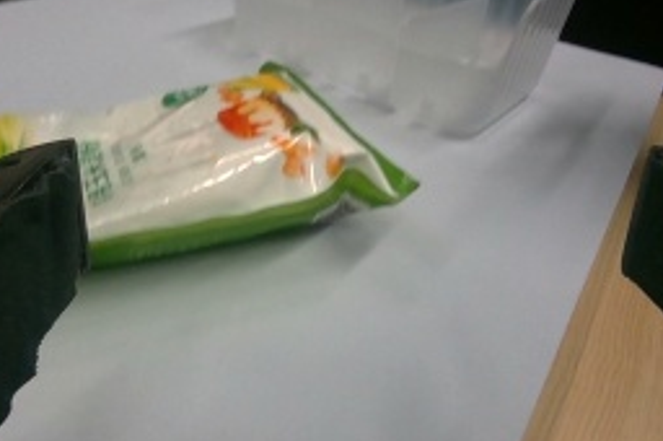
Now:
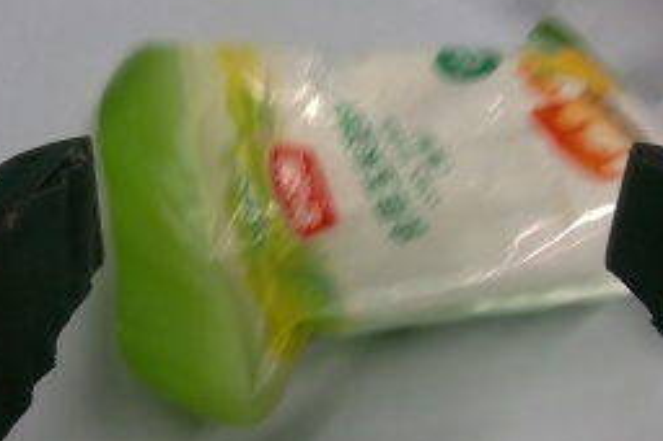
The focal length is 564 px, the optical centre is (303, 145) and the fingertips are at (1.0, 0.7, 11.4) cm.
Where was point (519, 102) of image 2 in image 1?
[209, 111]
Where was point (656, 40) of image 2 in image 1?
[375, 68]
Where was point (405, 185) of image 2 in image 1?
[113, 177]
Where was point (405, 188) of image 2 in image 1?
[112, 178]
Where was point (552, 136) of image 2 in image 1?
[223, 124]
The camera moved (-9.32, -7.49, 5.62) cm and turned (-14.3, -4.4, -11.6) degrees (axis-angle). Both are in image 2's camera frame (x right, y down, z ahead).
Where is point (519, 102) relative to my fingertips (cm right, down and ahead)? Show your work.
In image 1: (209, 111)
Lens distortion: small
Without the rotation = (209, 111) rotated by (14.3, 4.4, 11.6) degrees = (273, -49)
Shift in x = 273 − 519 = -246 px
Pixels from centre = 273 − 303 = -30 px
Depth = (focal length × move right − pixels from centre × move ahead) ÷ shift = (564 × (-9.32) − (-30) × 5.62) ÷ (-246) = (-5256.48 − (-168.6)) ÷ (-246) = -5087.88 ÷ (-246) = 20.7 cm
Right of the camera = (x − centre x) × depth ÷ focal length = (519 − 303) × 20.7 ÷ 564 = 7.9 cm
Down from the camera = (y − centre y) × depth ÷ focal length = (102 − 145) × 20.7 ÷ 564 = -1.6 cm
Offset = (right, down, depth) − fingertips = (7.9, -1.6, 20.7) − (1.0, 0.7, 11.4) = (6.9, -2.3, 9.3) cm
Between the fingers? no
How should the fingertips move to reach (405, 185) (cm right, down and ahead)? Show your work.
In image 1: (113, 177)
Lens distortion: small
Without the rotation = (113, 177) rotated by (14.3, 4.4, 11.6) degrees = (168, 2)
Shift in x = 168 − 405 = -237 px
Pixels from centre = 168 − 303 = -135 px
Depth = (focal length × move right − pixels from centre × move ahead) ÷ shift = (564 × (-9.32) − (-135) × 5.62) ÷ (-237) = (-5256.48 − (-758.7)) ÷ (-237) = -4497.78 ÷ (-237) = 19.0 cm
Right of the camera = (x − centre x) × depth ÷ focal length = (405 − 303) × 19.0 ÷ 564 = 3.4 cm
Down from the camera = (y − centre y) × depth ÷ focal length = (185 − 145) × 19.0 ÷ 564 = 1.3 cm
Offset = (right, down, depth) − fingertips = (3.4, 1.3, 19.0) − (1.0, 0.7, 11.4) = (2.4, 0.6, 7.6) cm
Between the fingers? no
